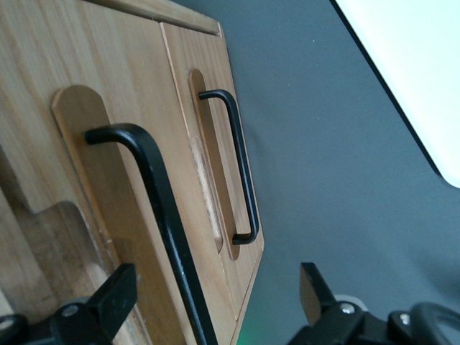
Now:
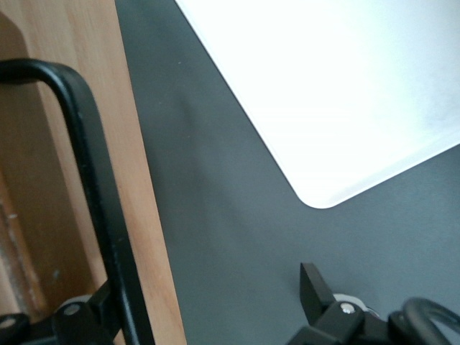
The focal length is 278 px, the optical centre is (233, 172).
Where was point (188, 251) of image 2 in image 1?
[308, 232]
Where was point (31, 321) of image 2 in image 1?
on the gripper
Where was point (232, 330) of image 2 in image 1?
hidden
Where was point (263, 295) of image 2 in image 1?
[386, 276]
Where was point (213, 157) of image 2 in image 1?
[344, 138]
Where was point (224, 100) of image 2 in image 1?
[362, 78]
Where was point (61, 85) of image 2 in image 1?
moved
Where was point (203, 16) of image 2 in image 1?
out of view
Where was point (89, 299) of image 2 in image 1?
on the gripper
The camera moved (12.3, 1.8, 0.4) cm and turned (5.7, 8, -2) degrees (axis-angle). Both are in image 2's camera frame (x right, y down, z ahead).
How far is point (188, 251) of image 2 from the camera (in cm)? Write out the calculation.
In image 1: (308, 232)
Lens distortion: small
Without the rotation = (308, 232) rotated by (-5.7, -8, 2) degrees = (266, 262)
Disparity in x = 266 - 188 = 78 px
Pixels from centre = 266 - 233 = 33 px
Depth = (focal length * move right - pixels from centre * move ahead) / disparity = (278 * 12.3 - 33 * 0.4) / 78 = (3419.4 - 13.2) / 78 = 3406.2 / 78 = 43.7 cm
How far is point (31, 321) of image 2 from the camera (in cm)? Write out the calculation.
In image 1: it moves with the camera, so can't triangulate
Estimated depth: about 10.8 cm
